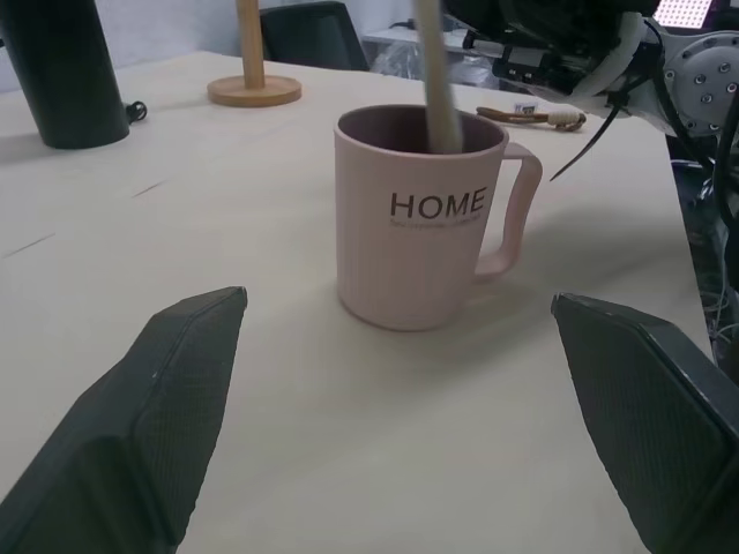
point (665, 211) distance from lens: 14 in
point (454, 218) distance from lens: 8 in
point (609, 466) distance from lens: 3 in
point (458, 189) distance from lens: 7 in
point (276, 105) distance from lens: 23 in
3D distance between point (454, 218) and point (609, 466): 5 in
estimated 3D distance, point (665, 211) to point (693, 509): 14 in
